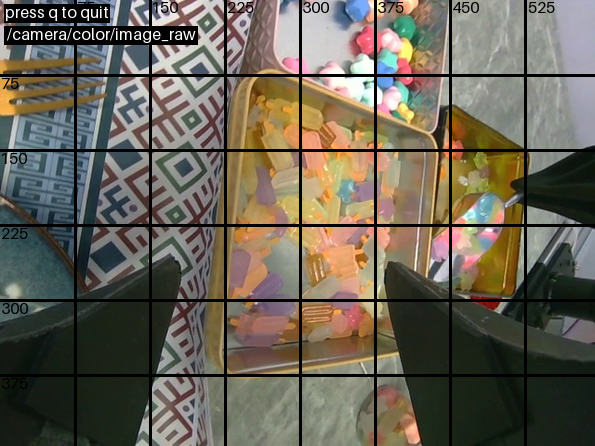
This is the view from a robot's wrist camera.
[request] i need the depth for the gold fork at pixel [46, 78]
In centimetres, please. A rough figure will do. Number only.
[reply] 19
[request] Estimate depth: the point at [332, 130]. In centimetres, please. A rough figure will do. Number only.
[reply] 29
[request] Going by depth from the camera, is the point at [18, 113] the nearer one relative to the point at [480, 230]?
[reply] Yes.
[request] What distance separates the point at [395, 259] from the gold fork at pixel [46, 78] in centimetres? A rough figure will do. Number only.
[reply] 29
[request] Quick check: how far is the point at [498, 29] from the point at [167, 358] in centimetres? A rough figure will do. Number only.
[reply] 54
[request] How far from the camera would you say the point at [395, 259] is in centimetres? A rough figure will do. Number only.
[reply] 33
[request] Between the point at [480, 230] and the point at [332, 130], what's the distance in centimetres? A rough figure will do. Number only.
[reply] 18
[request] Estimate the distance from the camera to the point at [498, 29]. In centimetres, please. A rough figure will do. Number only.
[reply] 47
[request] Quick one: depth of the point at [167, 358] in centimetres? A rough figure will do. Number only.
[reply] 24
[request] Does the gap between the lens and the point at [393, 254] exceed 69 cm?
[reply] No.
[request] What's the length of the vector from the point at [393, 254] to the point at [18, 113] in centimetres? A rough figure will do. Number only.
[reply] 29
